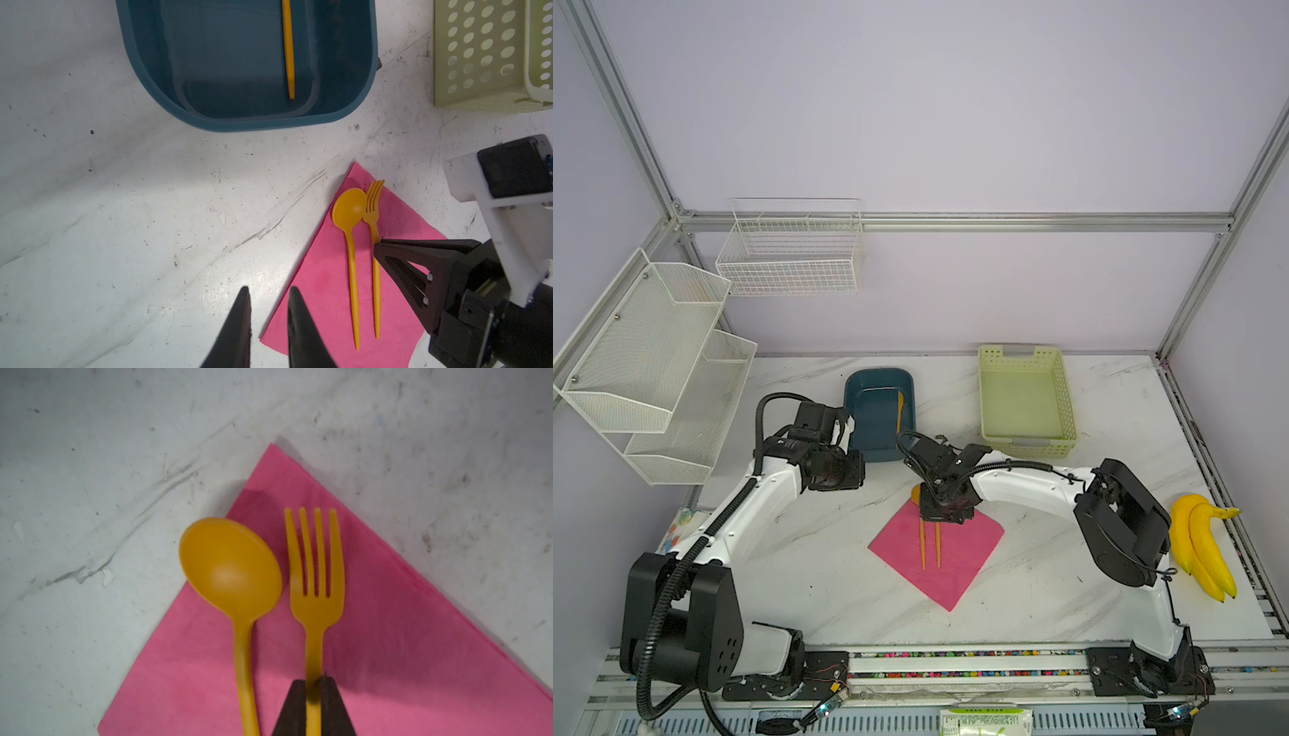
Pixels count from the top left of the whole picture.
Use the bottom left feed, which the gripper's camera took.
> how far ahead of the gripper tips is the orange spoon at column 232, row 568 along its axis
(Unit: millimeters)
13 millimeters
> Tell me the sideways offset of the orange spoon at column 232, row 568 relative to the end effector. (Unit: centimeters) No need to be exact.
3 centimeters to the left
